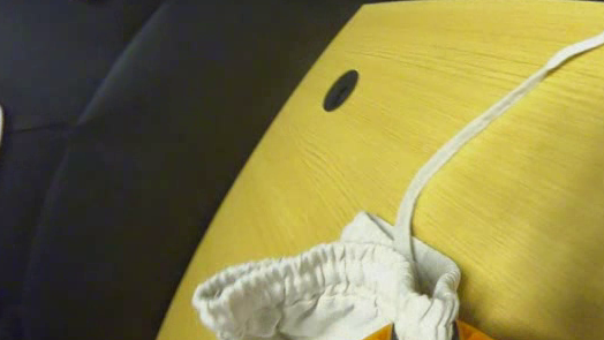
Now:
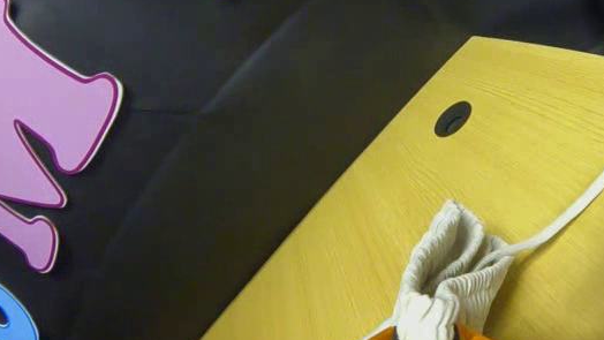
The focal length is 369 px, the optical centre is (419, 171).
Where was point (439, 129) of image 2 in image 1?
[328, 103]
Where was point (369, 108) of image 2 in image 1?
[257, 94]
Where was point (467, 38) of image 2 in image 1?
[357, 8]
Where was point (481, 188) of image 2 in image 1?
[369, 159]
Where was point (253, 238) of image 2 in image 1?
[164, 250]
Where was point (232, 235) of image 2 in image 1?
[143, 250]
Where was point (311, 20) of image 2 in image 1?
[183, 7]
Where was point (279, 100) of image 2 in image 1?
[160, 98]
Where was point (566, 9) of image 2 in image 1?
out of view
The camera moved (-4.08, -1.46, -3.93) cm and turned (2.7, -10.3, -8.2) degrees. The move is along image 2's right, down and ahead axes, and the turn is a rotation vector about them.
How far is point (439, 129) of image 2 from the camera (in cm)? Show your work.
Match in image 1: (328, 103)
Lens distortion: too large to triangulate
Depth by eye: about 42.2 cm
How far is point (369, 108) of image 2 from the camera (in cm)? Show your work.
Match in image 1: (257, 94)
Lens distortion: too large to triangulate
Depth by eye: about 50.3 cm
